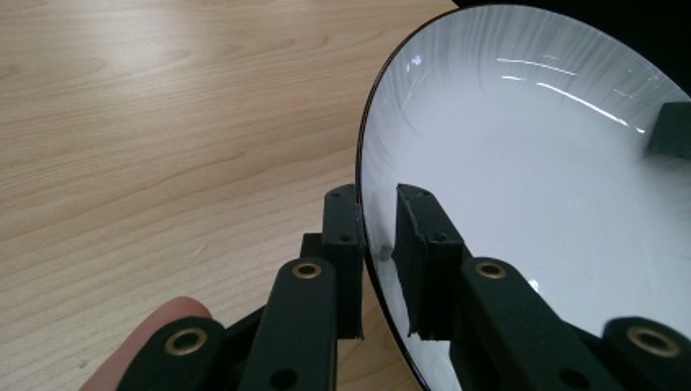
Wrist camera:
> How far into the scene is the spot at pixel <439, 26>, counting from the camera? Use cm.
Roughly 15.0 centimeters.
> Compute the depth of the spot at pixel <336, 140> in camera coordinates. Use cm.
23.7 centimeters from the camera.
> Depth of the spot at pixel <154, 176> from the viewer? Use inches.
7.2 inches.
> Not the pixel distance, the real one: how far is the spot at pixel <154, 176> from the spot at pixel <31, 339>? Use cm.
About 8.4 centimeters, straight-line.
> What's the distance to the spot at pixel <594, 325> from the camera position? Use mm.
It's 154 millimeters away.
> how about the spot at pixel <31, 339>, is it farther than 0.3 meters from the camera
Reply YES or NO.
NO
